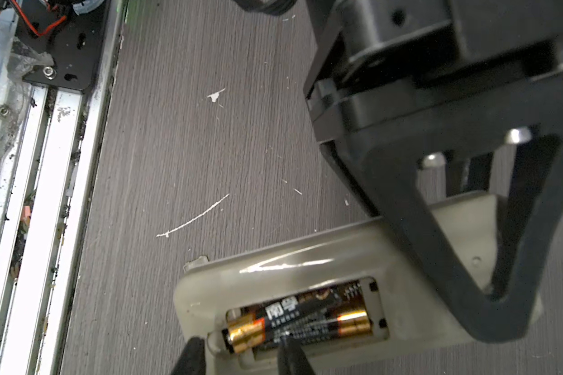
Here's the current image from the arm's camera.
Prompt: Shift the hand to face the remote control at pixel x=299, y=262: how much over and up or down (cm)?
Response: 2.1 right, 1.2 up

Prompt: Work out how far left or right the metal rail at pixel x=54, y=167 is from the claw. (Unit: cm)
Response: 17.0 left

Prompt: How far ahead of the fingertips, in the direction they point, is the remote control at pixel x=299, y=262 (cm)? Leave out the unit.
Response: 2.4

